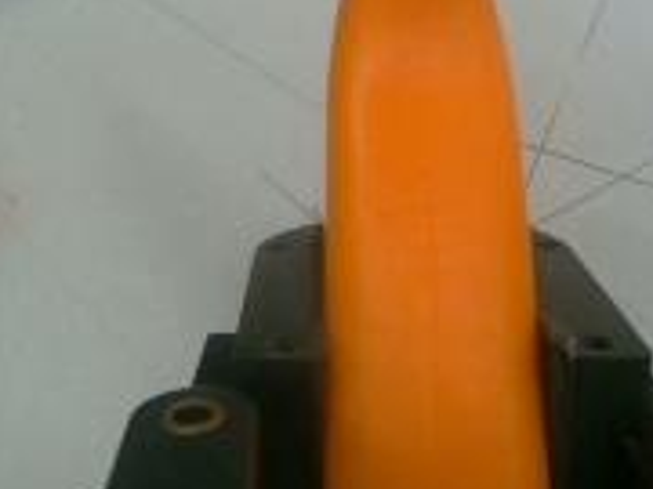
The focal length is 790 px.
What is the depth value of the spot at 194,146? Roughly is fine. about 25 cm
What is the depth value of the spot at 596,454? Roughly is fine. about 8 cm
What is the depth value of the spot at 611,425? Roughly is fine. about 8 cm
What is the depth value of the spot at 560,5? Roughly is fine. about 24 cm
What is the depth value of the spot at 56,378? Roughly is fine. about 22 cm
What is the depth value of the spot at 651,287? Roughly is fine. about 19 cm
